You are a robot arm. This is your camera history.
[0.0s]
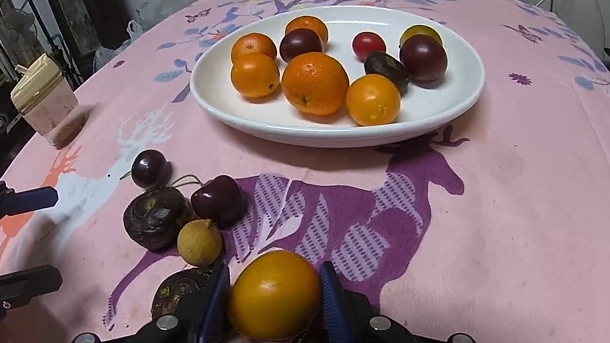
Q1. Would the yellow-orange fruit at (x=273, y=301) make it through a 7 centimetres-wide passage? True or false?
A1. True.

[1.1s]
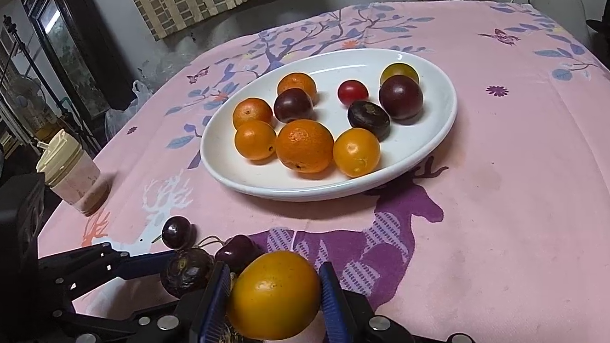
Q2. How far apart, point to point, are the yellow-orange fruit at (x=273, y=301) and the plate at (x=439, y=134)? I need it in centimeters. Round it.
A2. 16 centimetres.

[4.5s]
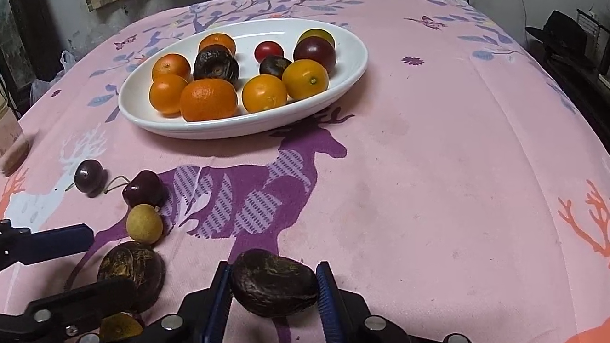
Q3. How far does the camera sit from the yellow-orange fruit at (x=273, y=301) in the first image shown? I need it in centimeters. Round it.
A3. 10 centimetres.

